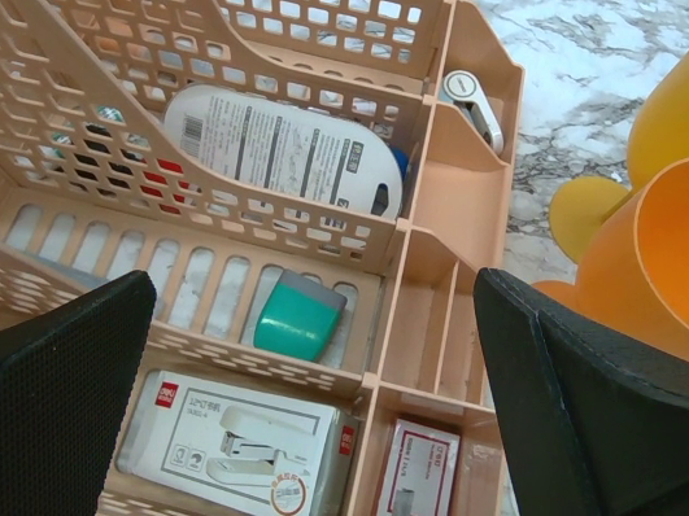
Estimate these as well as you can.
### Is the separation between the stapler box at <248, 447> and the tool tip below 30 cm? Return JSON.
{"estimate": true}

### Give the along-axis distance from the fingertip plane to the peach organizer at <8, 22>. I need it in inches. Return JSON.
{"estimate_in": 4.3}

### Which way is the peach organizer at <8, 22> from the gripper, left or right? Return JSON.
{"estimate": "left"}

